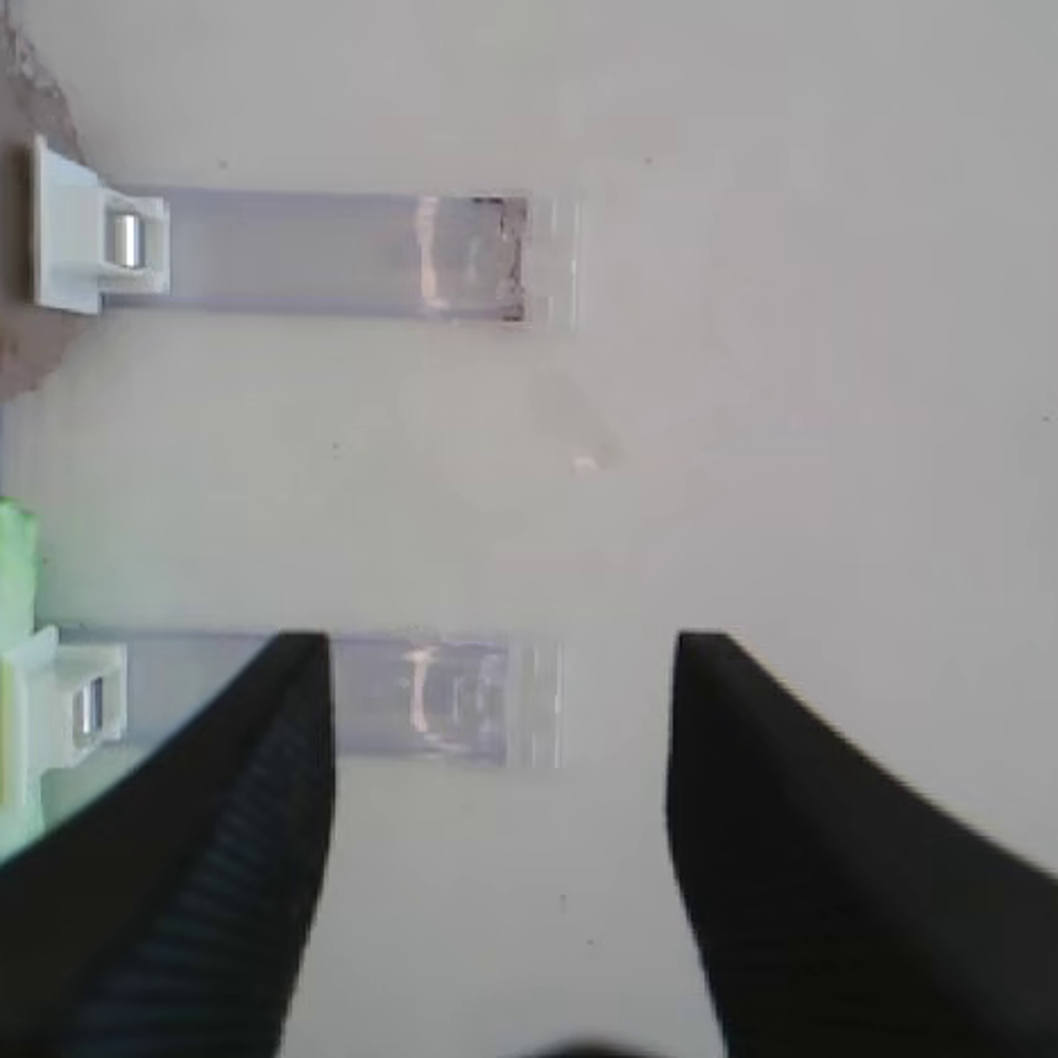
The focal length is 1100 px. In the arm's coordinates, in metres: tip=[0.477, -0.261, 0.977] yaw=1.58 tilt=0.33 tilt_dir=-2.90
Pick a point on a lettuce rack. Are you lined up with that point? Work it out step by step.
Lettuce rack: at (431, 696)
Spot straight below the gripper: (548, 527)
Error right in the image ≈ -0.032 m
Error up in the image ≈ -0.050 m
Image right, in the arm's axes = (cos(yaw), sin(yaw)) = (cos(1.58), sin(1.58)) = (-0.009, 1.000)
Image up, in the arm's axes = (-sin(yaw), cos(yaw)) = (-1.000, -0.009)
Move = error right × image right + error up × image up = -0.032 × (-0.009, 1.000) + (-0.050) × (-1.000, -0.009) = (0.050, -0.032) m
New position = tip + move = (0.477, -0.261) + (0.050, -0.032) = (0.527, -0.293) m
Distance to move = √(0.050² + (-0.032)²) = 0.059 m
Lined up (within 0.02 m)? 0.059 ≥ 0.02, so no
